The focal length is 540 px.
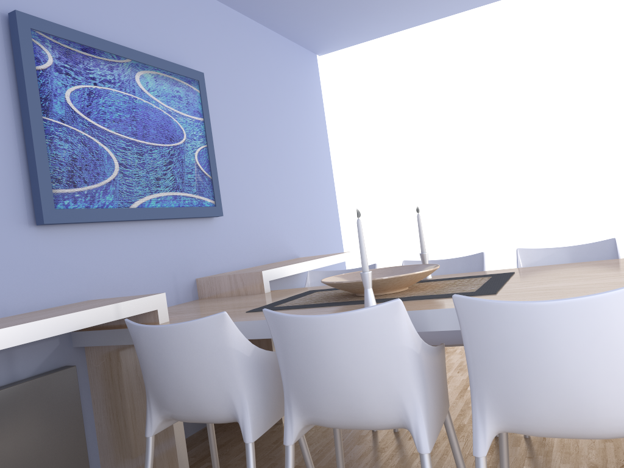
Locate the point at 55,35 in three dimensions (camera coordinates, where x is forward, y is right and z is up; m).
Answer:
(2.41, -1.15, 0.88)

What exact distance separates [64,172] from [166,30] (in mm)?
1278

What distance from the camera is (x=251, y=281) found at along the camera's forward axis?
299 centimetres

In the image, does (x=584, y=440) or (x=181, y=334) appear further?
(x=584, y=440)

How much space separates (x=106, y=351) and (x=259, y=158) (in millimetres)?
1996

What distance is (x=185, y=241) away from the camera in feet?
10.3

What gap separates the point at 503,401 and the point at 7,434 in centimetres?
175

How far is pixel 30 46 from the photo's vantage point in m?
2.29

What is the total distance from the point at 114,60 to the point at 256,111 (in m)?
1.42

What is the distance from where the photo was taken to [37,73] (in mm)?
2310

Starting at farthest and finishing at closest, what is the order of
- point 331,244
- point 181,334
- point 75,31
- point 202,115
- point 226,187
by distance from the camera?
point 331,244 > point 226,187 > point 202,115 > point 75,31 > point 181,334

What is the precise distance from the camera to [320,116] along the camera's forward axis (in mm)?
5029

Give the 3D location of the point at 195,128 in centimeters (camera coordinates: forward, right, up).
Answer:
(322, -70, 63)

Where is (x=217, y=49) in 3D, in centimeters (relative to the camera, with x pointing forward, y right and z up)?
(366, -64, 125)

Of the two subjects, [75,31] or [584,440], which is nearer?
[584,440]

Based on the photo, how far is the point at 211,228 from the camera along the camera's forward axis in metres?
3.36

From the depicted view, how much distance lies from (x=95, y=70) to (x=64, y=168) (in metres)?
0.55

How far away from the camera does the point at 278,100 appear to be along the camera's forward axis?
14.2 ft

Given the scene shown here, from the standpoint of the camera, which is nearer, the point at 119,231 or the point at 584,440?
the point at 584,440

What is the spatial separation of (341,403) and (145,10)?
255 centimetres

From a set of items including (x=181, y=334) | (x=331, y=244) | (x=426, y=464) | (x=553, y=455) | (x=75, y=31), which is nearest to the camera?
(x=426, y=464)

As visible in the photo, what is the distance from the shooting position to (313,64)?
5.03 meters

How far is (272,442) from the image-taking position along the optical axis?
269 cm
